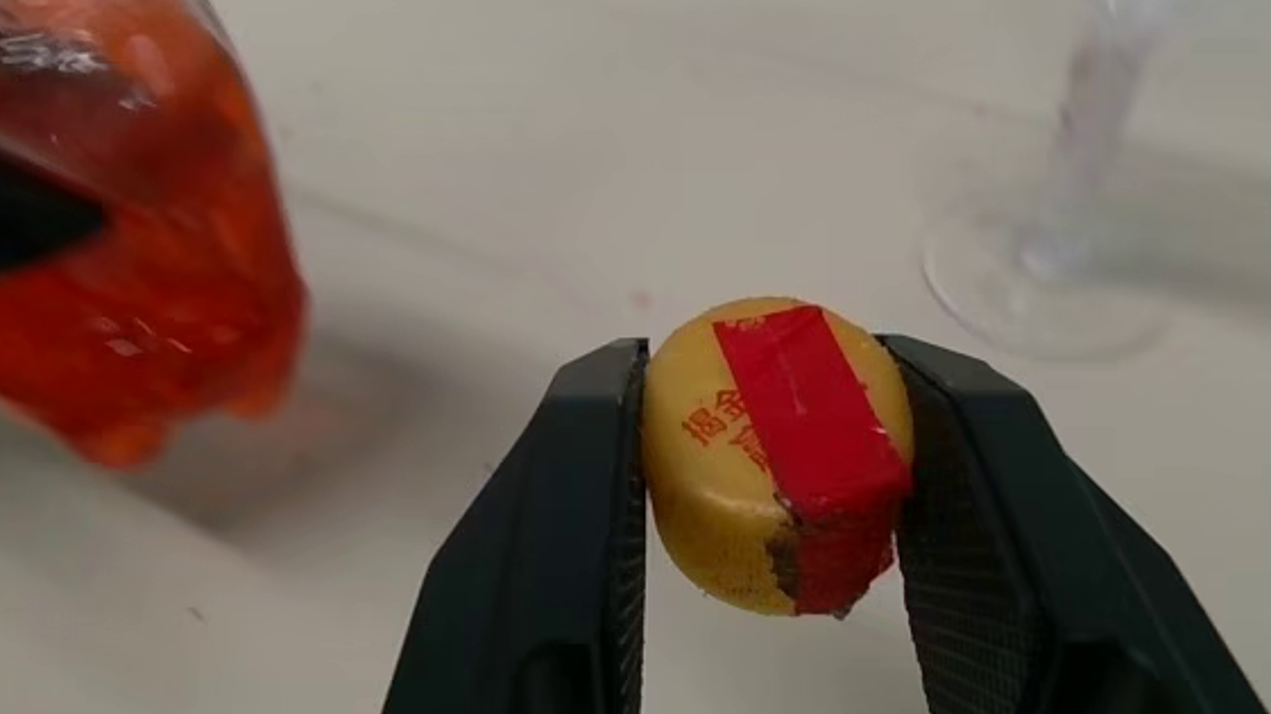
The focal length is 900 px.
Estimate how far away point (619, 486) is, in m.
0.068
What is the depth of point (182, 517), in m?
0.205
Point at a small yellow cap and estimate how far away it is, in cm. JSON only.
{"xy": [764, 486], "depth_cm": 7.6}
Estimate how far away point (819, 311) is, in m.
0.090
